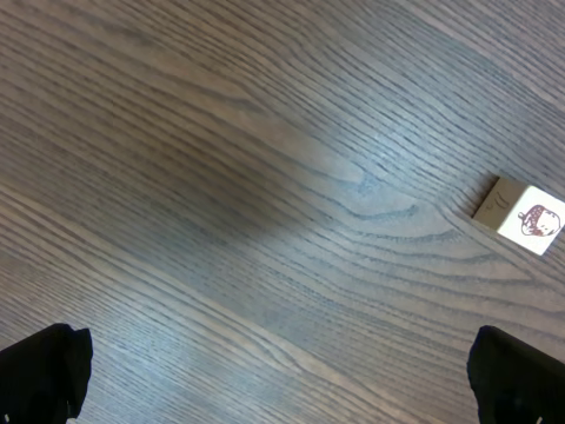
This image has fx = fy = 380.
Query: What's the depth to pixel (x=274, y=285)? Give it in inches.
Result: 9.8 in.
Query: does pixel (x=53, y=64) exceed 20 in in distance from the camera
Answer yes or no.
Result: No.
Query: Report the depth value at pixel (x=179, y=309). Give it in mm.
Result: 252 mm.
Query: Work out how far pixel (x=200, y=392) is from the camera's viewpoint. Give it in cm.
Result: 26.7 cm.
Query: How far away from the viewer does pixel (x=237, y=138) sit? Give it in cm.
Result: 22.7 cm.
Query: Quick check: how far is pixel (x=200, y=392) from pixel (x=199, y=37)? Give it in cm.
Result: 23.3 cm.
